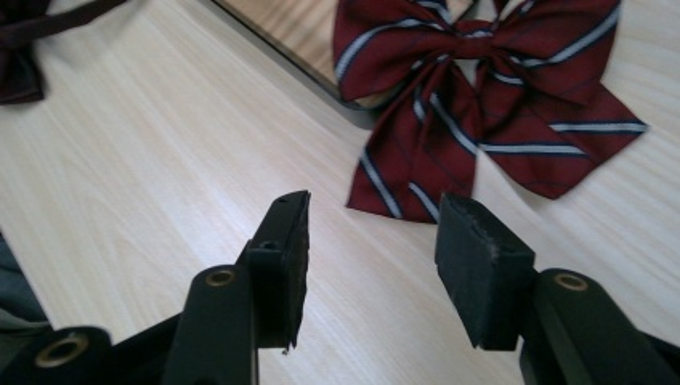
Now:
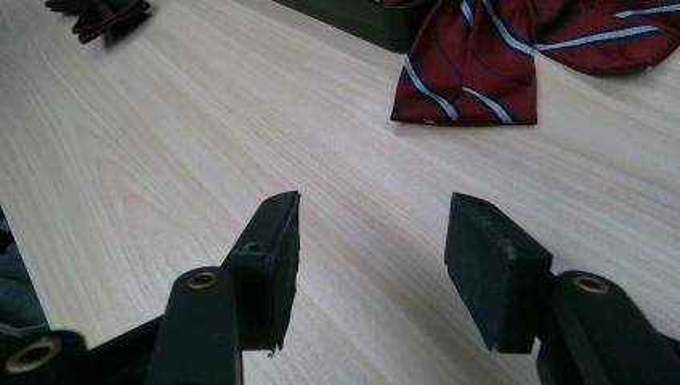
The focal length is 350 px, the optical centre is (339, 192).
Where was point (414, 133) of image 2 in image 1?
[366, 221]
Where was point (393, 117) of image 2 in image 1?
[348, 206]
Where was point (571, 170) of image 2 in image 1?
hidden
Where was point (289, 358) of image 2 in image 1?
out of view
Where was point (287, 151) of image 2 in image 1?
[257, 218]
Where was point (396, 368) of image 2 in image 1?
out of view
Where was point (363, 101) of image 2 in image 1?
[324, 177]
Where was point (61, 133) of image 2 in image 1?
[46, 162]
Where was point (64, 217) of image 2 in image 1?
[63, 253]
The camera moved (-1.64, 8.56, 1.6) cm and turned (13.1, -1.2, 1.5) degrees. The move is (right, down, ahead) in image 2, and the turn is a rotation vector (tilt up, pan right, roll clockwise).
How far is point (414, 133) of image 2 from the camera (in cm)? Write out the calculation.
Same point in image 1: (366, 221)
Lens distortion: small
With the camera's turn undone = (366, 221) rotated by (-13.1, 1.2, -1.5) degrees = (377, 304)
Shift in y = 304 - 133 = 171 px
Pixels from centre = 304 - 192 = 112 px
Depth = (focal length * move down - pixels from centre * move ahead) / shift = (350 * 8.56 - 112 * 1.6) / 171 = (2996 - 179.2) / 171 = 2816.8 / 171 = 16.5 cm
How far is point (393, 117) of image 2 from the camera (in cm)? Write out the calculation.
Same point in image 1: (348, 206)
Lens distortion: small
With the camera's turn undone = (348, 206) rotated by (-13.1, 1.2, -1.5) degrees = (357, 288)
Shift in y = 288 - 117 = 171 px
Pixels from centre = 288 - 192 = 96 px
Depth = (focal length * move down - pixels from centre * move ahead) / shift = (350 * 8.56 - 96 * 1.6) / 171 = (2996 - 153.6) / 171 = 2842.4 / 171 = 16.6 cm
